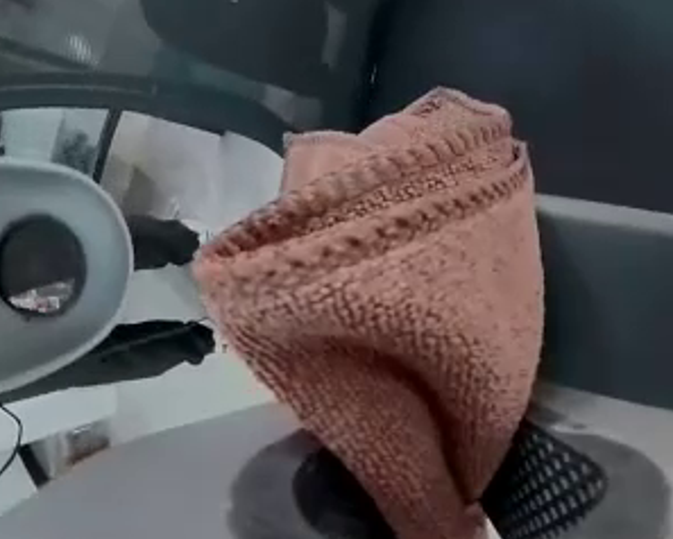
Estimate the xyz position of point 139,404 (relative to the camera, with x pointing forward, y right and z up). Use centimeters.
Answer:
(153.8, -90.8, -62.3)

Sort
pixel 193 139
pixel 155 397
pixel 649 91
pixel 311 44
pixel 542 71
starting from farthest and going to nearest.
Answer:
pixel 155 397
pixel 193 139
pixel 311 44
pixel 542 71
pixel 649 91

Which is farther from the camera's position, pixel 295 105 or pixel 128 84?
pixel 295 105

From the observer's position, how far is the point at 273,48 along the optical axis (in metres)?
0.343

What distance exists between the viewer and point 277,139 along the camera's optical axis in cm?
38.2

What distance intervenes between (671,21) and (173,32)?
0.527 m

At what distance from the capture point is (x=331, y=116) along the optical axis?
41.7 centimetres

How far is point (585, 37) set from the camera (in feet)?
0.821

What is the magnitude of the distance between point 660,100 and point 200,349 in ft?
3.655

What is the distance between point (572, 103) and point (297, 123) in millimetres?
318

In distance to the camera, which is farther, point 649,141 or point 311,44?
point 311,44

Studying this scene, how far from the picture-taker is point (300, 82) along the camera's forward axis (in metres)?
0.377

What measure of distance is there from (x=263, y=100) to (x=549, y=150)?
1.056ft

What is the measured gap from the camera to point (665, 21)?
0.191m

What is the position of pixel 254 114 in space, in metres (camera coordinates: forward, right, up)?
(0.359, -0.095, 0.166)

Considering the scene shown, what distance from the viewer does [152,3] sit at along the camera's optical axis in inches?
10.49

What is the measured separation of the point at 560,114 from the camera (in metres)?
0.286

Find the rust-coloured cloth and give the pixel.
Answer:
(393,309)
